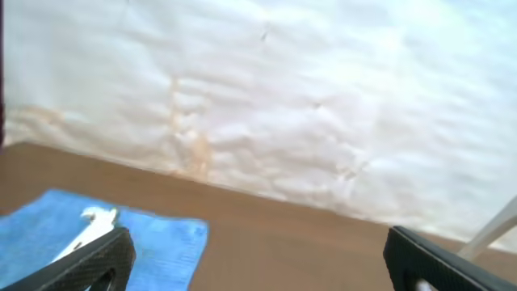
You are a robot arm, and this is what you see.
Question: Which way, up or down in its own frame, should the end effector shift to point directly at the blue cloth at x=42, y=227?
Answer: Down.

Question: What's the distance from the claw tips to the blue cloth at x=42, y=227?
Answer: 44.4 centimetres.

